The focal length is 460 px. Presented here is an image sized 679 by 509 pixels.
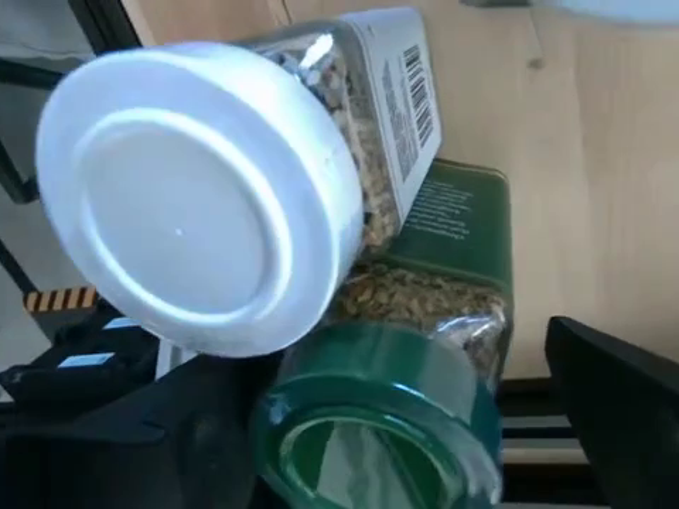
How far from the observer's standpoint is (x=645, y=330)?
164mm

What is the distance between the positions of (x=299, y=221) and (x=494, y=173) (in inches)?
4.20

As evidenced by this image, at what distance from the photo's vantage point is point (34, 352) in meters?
1.59

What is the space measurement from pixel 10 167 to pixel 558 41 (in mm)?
1367

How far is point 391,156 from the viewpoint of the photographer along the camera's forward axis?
8.5cm

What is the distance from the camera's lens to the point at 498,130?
0.477 feet

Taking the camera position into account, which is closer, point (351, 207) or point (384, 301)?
point (351, 207)

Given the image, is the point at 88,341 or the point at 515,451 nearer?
the point at 515,451

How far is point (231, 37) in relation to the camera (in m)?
0.16

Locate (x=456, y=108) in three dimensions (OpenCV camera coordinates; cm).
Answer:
(3.8, -4.7, 14.6)

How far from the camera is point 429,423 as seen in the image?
69 mm

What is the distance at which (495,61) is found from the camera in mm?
136

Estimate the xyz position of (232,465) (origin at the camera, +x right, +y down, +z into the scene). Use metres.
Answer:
(-0.018, 0.036, 0.079)

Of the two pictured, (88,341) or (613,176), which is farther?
(88,341)

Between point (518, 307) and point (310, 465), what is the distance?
119mm

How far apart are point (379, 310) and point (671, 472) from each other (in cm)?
5.1

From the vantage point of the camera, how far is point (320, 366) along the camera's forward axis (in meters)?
0.07

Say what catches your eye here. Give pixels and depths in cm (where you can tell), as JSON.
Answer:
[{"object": "white-lidded clear spice jar", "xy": [221, 184]}, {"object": "green-lidded spice jar", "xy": [389, 410], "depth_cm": 7.0}]
